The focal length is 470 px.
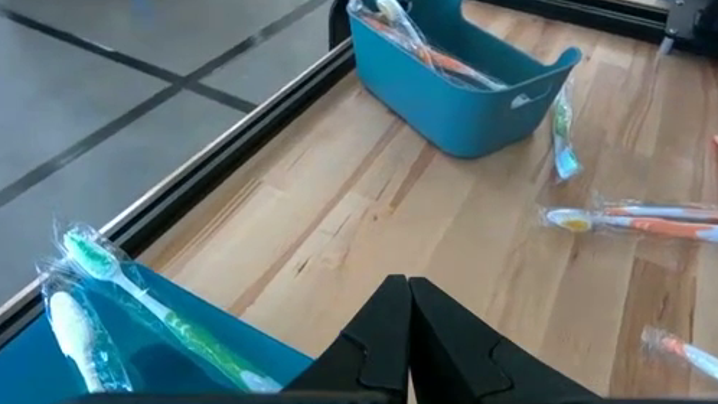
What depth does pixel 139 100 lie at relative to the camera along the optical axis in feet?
6.64

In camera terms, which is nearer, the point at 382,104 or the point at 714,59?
the point at 382,104

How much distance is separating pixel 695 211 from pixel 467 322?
1.300 ft

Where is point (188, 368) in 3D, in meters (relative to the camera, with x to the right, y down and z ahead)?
(-0.101, 0.098, 0.271)

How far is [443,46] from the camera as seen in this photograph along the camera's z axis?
53.0cm

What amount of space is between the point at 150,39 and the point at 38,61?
0.52 metres

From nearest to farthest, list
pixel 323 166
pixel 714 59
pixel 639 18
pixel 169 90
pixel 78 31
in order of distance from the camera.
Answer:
pixel 323 166
pixel 714 59
pixel 639 18
pixel 169 90
pixel 78 31

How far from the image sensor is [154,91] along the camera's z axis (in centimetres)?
207.6

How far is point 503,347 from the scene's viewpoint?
0.07m

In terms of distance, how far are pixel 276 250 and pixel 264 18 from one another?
101.61 inches

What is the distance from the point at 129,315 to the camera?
234 mm

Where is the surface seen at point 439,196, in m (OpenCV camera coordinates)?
(0.067, -0.004, 0.390)

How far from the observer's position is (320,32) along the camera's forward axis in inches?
99.67

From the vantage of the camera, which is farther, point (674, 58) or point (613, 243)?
point (674, 58)

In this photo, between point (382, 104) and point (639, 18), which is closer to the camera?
point (382, 104)

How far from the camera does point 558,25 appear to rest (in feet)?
2.10

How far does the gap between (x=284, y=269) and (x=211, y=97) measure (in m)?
1.89

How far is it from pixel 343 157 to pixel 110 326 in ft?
0.82

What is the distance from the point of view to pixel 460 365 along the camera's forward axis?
0.210ft

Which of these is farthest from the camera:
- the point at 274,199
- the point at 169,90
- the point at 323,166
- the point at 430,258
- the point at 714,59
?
the point at 169,90

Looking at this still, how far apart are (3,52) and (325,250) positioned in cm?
268.7

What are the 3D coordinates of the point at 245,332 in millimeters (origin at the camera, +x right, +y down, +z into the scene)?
(-55, 64, 225)

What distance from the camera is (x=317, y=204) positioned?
1.251 ft
